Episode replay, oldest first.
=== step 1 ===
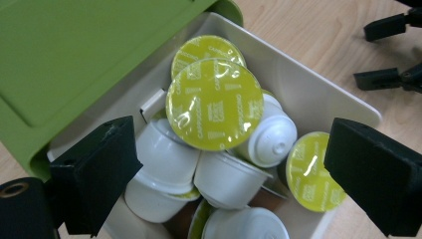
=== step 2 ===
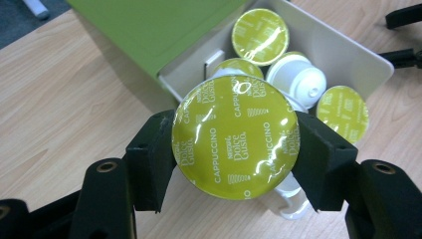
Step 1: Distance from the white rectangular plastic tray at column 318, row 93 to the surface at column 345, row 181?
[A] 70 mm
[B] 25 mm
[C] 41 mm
A

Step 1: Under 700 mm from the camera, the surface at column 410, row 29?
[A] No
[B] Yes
B

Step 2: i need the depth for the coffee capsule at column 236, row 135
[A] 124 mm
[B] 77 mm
B

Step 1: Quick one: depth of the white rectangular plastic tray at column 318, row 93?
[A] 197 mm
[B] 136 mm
B

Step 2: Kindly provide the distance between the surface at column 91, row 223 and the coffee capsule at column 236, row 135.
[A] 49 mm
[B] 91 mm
A

